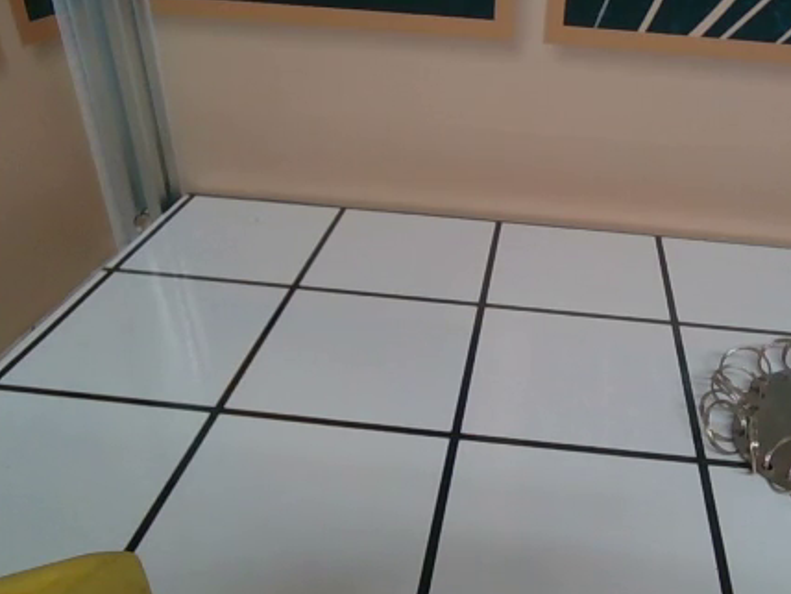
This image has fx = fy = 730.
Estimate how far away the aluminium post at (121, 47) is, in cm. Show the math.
Physical size: about 5.0 cm
Edges: (69, 61), (151, 40)
Apparent size = sqrt((151 - 69)^2 + (61 - 40)^2) = 85 px
Distance = focal length * physical size / apparent size = 730 * 5.0 / 85 = 42.9 cm
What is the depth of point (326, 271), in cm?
40.0
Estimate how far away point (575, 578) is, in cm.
24.2
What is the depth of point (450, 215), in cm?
51.3
